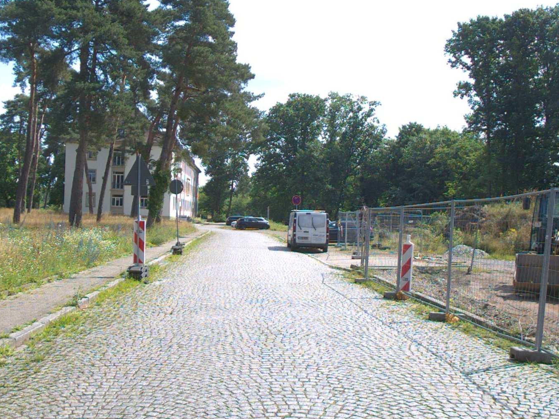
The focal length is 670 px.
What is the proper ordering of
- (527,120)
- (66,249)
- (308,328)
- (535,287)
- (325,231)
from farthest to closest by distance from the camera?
(527,120) > (325,231) > (66,249) > (535,287) > (308,328)

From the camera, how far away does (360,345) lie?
816 centimetres

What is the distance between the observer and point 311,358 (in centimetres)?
735

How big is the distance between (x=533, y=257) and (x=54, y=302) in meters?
11.2

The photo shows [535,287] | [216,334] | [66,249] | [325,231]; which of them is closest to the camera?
[216,334]

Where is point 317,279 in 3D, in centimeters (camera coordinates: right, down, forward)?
(101, 177, 1784)

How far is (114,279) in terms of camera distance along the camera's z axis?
50.1 ft

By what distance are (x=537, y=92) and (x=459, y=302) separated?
73.0 m

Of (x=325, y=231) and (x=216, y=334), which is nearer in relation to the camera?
(x=216, y=334)

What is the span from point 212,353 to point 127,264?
1249cm

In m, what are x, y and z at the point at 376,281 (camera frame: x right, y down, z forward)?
(2.60, 1.84, 18.14)

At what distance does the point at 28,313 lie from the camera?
992cm

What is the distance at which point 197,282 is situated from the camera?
629 inches

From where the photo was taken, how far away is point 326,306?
39.9 ft

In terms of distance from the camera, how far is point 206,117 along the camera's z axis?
51.1m

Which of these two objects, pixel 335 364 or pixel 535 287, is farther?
pixel 535 287

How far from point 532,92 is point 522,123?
3.55 m

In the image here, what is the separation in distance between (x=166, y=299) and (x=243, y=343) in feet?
14.9

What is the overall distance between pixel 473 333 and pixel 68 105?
1355 inches

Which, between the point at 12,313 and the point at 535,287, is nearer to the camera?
the point at 12,313

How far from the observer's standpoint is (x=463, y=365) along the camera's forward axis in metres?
7.34

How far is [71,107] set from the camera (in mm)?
39441

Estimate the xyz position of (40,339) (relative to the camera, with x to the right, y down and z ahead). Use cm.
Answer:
(-304, 157, 840)
